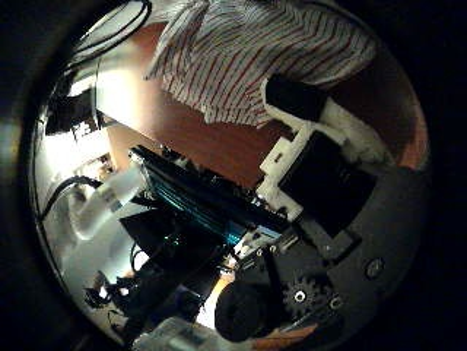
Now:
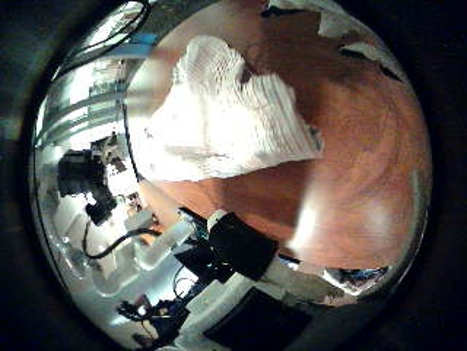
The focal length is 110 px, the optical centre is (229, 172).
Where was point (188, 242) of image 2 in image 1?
[140, 201]
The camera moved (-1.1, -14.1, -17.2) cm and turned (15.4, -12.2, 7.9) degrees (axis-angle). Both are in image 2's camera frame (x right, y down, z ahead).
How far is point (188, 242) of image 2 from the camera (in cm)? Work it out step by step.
Same point in image 1: (140, 201)
Lens distortion: too large to triangulate
Estimated depth ≈ 53.0 cm
